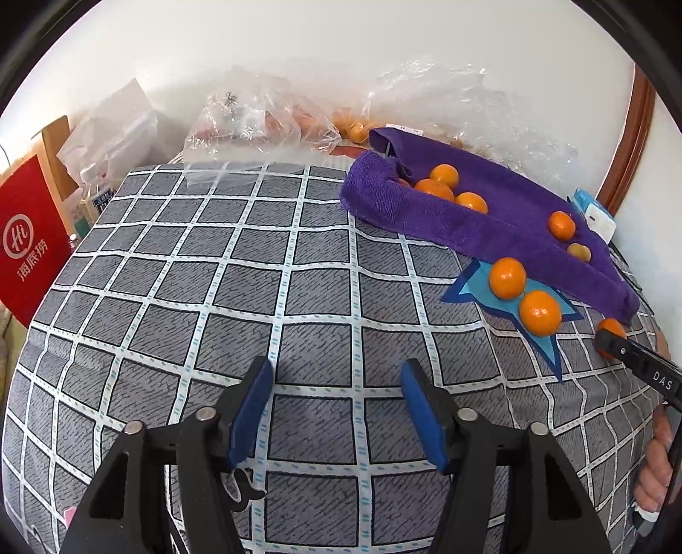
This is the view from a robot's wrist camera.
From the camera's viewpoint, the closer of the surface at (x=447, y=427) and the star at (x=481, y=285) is the surface at (x=447, y=427).
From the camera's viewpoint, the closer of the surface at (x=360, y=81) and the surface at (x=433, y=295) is the surface at (x=433, y=295).
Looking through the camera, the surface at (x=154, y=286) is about 13.8 centimetres away.
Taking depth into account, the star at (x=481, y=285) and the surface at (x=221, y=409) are 18.2 centimetres apart.
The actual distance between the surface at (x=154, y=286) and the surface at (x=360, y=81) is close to 44.4 centimetres.
